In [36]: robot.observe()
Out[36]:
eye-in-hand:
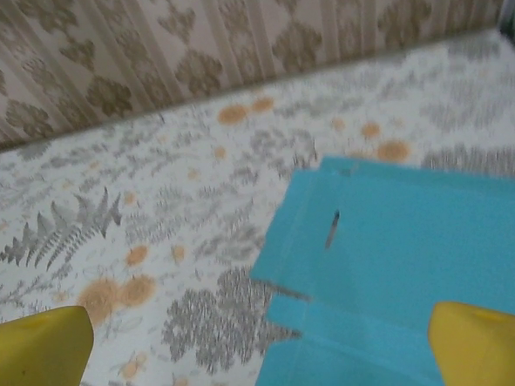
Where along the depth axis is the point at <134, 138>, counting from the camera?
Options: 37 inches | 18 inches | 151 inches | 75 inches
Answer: 18 inches
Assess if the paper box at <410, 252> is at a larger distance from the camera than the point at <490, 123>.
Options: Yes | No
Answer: No
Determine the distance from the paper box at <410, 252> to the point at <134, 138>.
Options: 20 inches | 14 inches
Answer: 14 inches
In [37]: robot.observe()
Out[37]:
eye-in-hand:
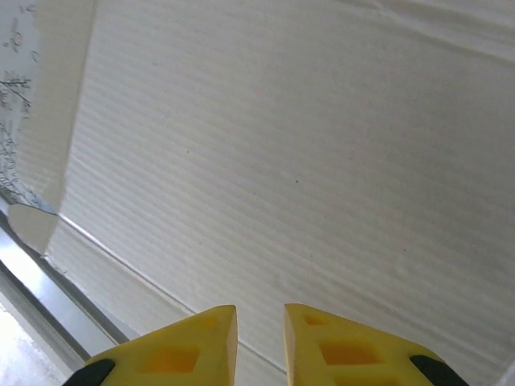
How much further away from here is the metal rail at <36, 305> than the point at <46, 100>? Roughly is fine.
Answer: 1 inch
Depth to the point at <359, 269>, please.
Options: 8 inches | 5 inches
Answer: 5 inches
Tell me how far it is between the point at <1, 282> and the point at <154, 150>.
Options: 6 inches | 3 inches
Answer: 6 inches
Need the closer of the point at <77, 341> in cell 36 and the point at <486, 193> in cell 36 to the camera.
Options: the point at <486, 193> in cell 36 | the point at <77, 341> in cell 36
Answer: the point at <77, 341> in cell 36
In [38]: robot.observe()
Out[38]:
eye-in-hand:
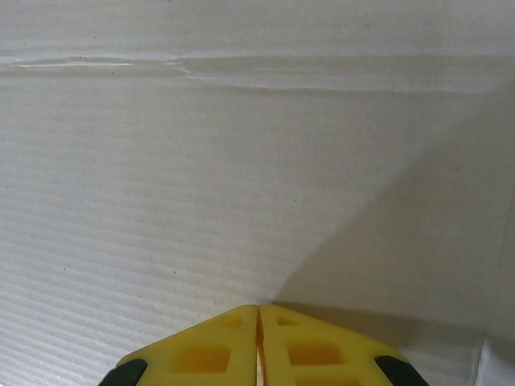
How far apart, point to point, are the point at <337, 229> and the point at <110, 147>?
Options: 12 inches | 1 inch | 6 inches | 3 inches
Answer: 3 inches
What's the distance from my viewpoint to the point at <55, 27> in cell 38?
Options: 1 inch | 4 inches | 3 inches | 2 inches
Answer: 4 inches
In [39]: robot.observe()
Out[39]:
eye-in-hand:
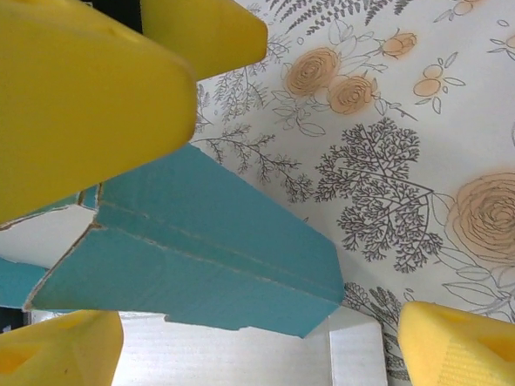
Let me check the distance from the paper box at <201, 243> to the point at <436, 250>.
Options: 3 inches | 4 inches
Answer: 4 inches
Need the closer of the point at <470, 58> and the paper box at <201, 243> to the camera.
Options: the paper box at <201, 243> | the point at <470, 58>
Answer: the paper box at <201, 243>
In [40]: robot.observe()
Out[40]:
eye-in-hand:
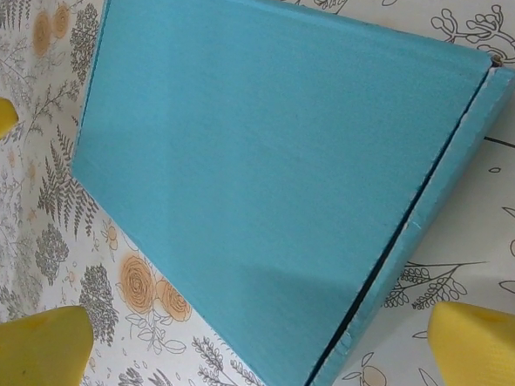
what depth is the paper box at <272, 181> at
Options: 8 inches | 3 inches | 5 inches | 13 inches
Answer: 5 inches
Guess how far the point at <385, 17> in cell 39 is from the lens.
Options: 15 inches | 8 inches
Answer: 8 inches
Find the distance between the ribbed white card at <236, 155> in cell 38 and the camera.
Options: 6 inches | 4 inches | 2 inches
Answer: 4 inches
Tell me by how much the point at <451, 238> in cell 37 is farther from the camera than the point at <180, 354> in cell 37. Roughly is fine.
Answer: 1 inch
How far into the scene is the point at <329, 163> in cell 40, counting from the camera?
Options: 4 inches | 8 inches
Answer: 4 inches
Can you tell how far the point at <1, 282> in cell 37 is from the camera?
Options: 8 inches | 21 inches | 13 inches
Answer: 8 inches
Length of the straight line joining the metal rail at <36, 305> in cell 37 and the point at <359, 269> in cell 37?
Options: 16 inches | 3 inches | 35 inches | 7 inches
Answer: 7 inches
